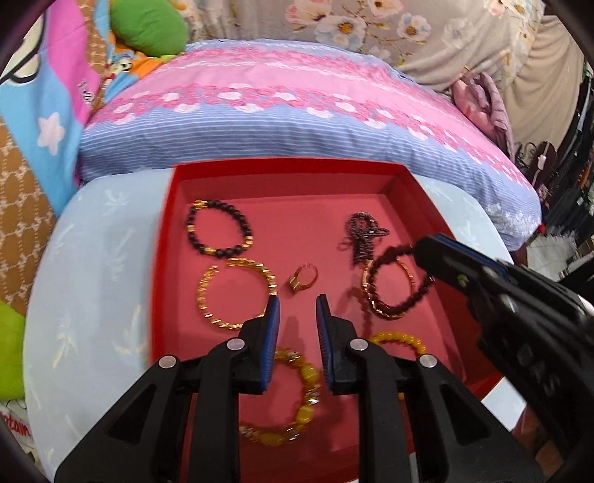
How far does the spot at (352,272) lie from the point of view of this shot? 7.7 in
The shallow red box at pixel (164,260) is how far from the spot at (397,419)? 6.0 in
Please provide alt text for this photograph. A black gripper reaches over a red tray holding bracelets and a ring, with a bed in the background.
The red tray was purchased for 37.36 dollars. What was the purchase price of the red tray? The red tray was purchased for 37.36 dollars.
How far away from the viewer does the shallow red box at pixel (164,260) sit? 5.4 in
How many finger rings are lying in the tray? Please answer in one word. One
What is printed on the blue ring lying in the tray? The ring is gold-coloured, not blue.
